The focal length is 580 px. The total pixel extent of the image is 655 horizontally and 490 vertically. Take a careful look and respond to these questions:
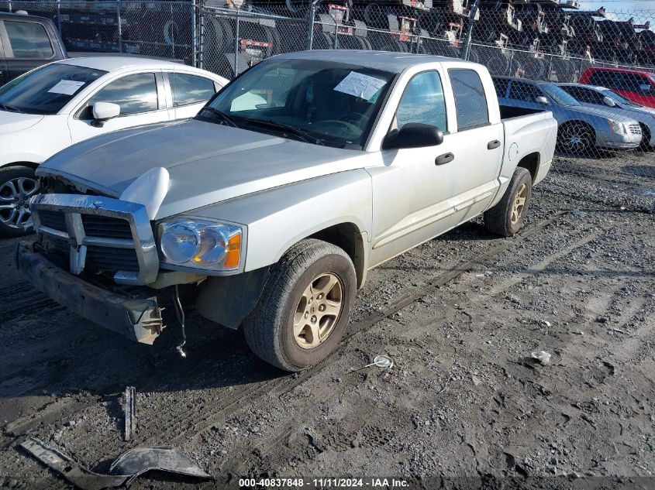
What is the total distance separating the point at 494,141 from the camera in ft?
17.0

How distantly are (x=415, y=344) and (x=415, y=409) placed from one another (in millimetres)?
774

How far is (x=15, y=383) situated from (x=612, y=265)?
5.38 meters

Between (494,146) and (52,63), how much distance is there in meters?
4.89

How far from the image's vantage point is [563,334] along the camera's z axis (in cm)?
435

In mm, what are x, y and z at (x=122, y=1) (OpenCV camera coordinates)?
(-4591, -5458, 12984)

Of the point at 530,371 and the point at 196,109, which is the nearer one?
the point at 530,371

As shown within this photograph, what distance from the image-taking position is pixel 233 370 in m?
3.60

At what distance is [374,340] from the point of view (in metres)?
4.05

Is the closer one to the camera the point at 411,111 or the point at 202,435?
the point at 202,435

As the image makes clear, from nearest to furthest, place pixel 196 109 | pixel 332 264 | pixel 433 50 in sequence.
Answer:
pixel 332 264
pixel 196 109
pixel 433 50

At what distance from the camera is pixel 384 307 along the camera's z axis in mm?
4594

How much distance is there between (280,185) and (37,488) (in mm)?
1901

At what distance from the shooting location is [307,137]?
3.99 metres

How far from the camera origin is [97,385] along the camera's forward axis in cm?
338

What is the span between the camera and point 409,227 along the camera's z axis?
14.1ft

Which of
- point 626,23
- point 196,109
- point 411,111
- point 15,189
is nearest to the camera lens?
point 411,111

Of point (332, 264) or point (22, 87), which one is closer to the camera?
point (332, 264)

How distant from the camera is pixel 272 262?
10.1 ft

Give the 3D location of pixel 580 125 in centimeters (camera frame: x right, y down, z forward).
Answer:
(541, -256, 1240)

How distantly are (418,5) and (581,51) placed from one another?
1118 centimetres

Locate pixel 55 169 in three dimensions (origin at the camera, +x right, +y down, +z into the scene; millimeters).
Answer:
(-1648, -456, 3520)

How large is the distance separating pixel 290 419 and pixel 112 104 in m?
3.98
